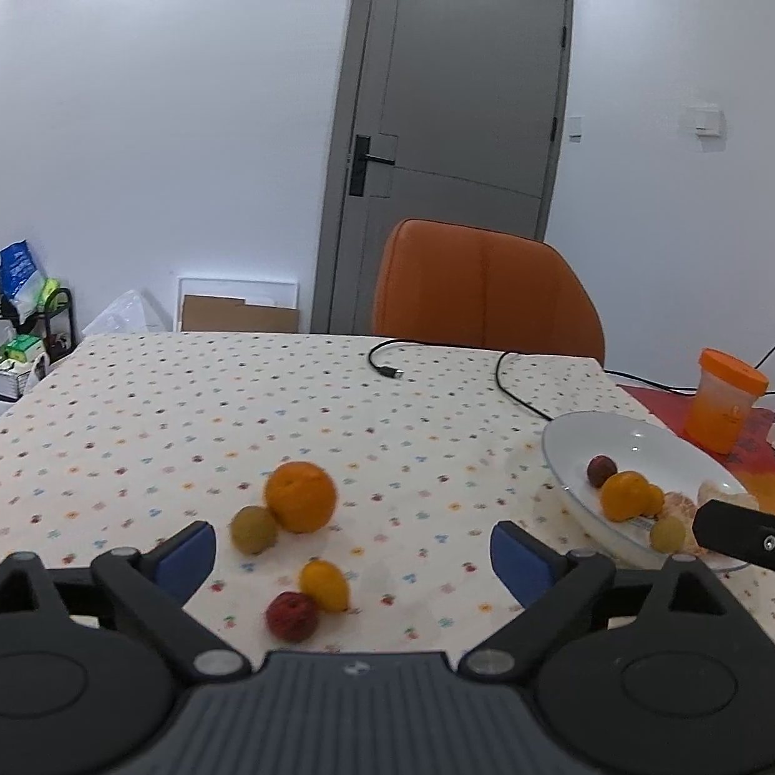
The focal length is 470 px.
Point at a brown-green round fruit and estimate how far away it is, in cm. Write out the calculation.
Pixel: (254, 528)
Endpoints: (240, 509), (264, 550)
Size in the image = sqrt((264 - 240)^2 + (550 - 509)^2) = 48 px
Physical size ≈ 2.5 cm
Distance = focal length * physical size / size in the image = 470 * 2.5 / 48 = 24.5 cm
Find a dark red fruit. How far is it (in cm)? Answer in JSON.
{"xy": [292, 615], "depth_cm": 19.1}
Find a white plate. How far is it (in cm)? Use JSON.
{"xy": [670, 463], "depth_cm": 34.8}
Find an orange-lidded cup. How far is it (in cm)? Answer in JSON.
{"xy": [729, 390], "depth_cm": 40.8}
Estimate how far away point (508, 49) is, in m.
1.28
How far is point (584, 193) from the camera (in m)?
1.36
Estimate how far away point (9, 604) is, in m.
0.07
